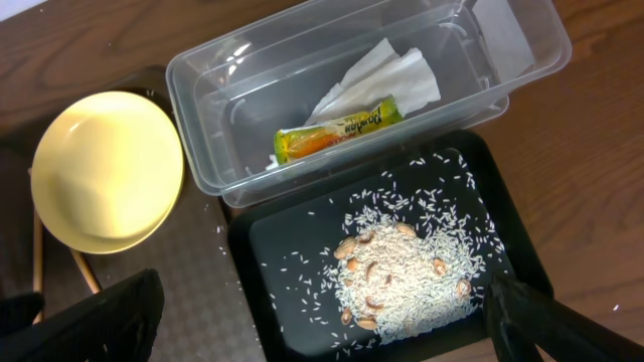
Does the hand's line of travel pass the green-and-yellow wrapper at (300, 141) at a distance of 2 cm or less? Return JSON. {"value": false}
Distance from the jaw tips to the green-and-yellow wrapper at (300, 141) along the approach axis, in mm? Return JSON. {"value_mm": 243}
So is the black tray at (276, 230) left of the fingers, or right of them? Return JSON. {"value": "left"}
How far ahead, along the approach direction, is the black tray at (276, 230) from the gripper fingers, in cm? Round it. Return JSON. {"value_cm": 23}
